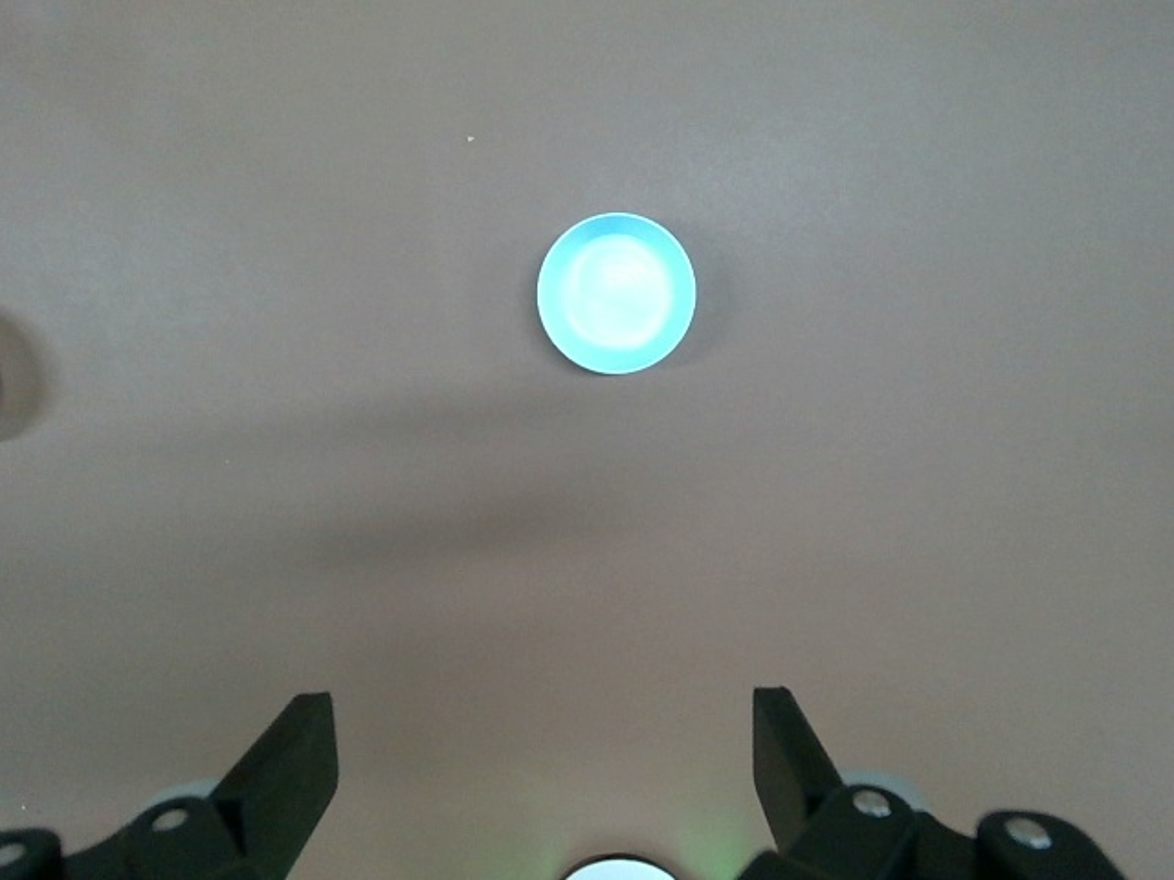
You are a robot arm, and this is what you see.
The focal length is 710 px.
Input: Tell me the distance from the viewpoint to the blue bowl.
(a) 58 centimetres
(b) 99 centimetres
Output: (a)
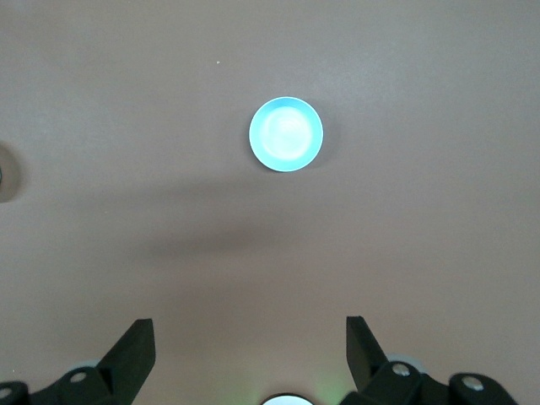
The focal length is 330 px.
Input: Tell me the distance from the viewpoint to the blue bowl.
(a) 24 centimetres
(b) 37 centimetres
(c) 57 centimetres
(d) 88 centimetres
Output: (c)
